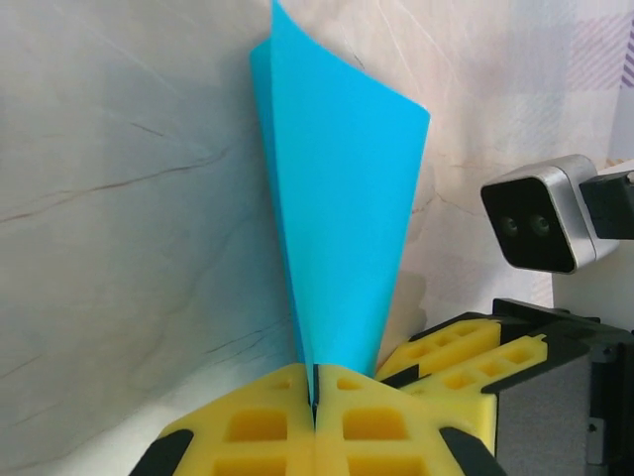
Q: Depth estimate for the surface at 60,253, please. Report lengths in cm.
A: 7.4 centimetres from the camera.
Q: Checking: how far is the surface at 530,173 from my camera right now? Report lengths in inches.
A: 5.8 inches, roughly.
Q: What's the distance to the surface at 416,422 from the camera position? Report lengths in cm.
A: Looks like 6.4 centimetres.
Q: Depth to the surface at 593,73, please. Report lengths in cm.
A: I'd estimate 34.0 centimetres.
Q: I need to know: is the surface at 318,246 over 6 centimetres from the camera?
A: Yep
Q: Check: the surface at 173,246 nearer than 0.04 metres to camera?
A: Nope
